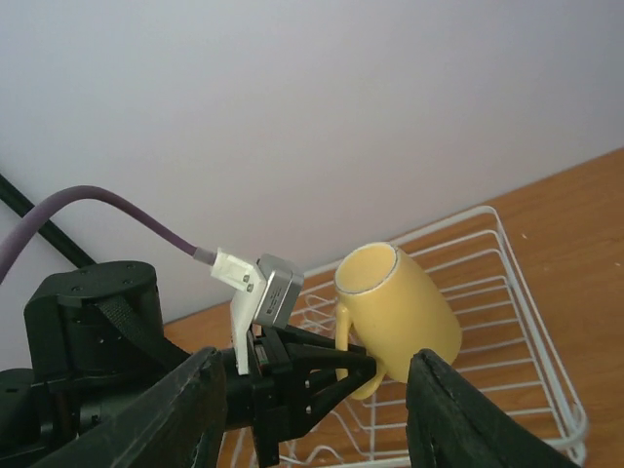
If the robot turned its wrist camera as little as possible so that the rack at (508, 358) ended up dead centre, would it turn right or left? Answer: right
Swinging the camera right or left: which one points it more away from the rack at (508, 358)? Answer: left
